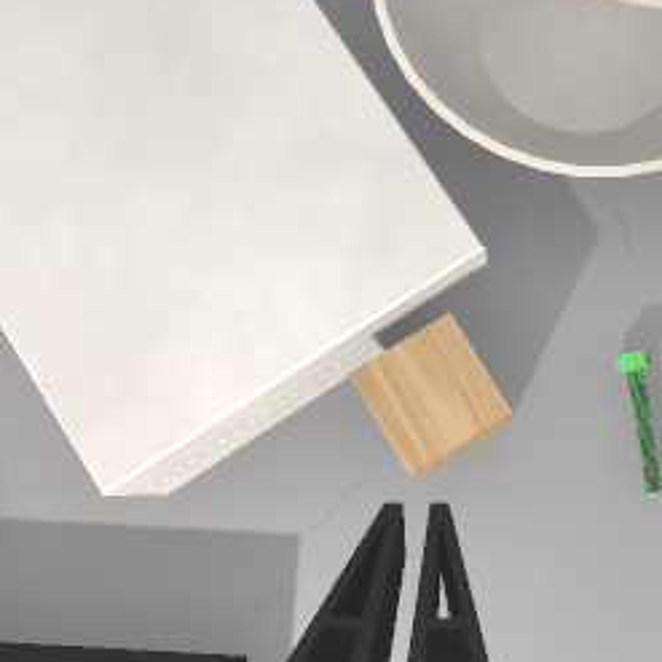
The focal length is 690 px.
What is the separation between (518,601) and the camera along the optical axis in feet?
0.655

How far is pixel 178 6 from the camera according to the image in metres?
0.224

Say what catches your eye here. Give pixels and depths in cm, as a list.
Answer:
- bolt (641, 414): 19.7 cm
- box (159, 162): 21.5 cm
- cube (432, 395): 18.8 cm

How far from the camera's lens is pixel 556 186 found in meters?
0.226

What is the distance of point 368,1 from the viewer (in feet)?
0.837

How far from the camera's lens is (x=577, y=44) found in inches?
9.06
